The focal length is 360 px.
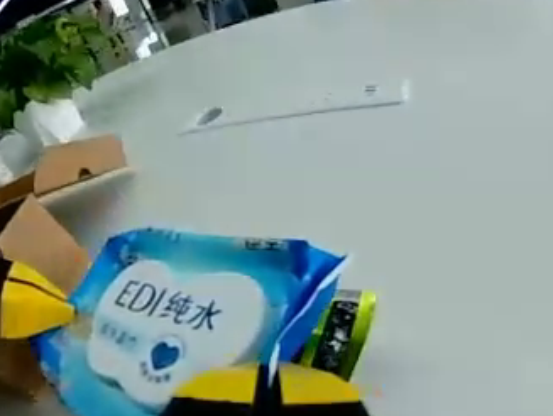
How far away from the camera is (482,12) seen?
454 mm

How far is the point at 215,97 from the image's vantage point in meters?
0.510

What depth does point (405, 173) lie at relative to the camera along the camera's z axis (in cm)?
25.4

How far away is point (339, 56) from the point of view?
470 mm

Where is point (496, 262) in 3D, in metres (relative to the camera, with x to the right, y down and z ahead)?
(0.124, 0.032, 0.173)

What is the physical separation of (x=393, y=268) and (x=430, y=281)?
2.5 cm

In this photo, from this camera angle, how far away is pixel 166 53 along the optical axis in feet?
3.342

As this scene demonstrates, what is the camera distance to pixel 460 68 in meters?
0.340

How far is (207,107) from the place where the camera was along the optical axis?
490 mm

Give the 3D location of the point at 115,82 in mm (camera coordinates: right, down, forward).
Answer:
(-497, -389, 978)

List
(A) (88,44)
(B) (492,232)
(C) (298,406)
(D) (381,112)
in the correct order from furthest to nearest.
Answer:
1. (A) (88,44)
2. (D) (381,112)
3. (B) (492,232)
4. (C) (298,406)

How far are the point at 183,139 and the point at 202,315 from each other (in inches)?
13.11

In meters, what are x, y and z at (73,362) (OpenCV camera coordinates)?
(-0.104, 0.081, 0.151)

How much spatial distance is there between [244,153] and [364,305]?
21.5 centimetres

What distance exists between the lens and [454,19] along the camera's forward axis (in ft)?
1.525

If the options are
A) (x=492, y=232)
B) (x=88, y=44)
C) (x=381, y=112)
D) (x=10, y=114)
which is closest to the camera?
(x=492, y=232)

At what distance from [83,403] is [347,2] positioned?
87.1 cm

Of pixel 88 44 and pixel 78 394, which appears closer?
pixel 78 394

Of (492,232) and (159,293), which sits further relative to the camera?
(492,232)

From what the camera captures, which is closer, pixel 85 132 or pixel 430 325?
pixel 430 325

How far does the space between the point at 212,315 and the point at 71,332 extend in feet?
0.305

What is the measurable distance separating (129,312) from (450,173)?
224mm

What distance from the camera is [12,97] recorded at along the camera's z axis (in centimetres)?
50.1
